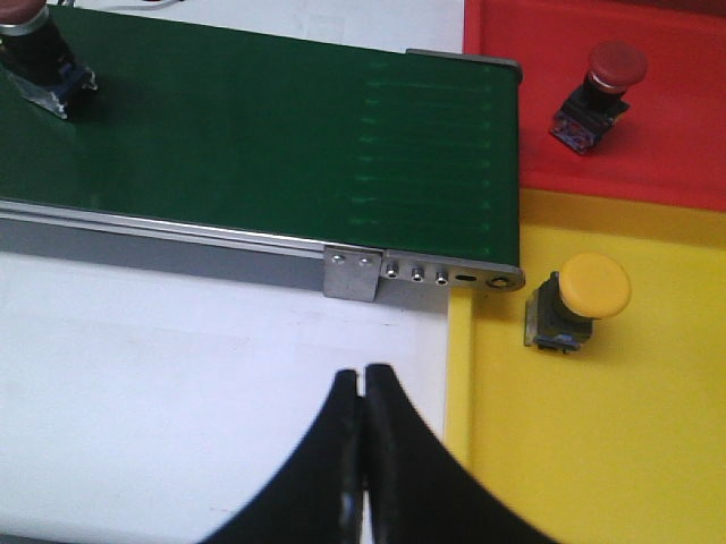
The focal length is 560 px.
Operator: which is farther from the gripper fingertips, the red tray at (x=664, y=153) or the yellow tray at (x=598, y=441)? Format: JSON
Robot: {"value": "red tray"}
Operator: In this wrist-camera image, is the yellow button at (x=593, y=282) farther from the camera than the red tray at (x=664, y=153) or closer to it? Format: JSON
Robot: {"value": "closer"}
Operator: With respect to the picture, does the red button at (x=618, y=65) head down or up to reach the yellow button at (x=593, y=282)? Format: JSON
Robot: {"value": "down"}
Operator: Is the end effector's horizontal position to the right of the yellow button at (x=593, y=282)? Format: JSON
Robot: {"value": false}
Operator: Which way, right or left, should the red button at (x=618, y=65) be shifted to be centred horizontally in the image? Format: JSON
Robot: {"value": "left"}
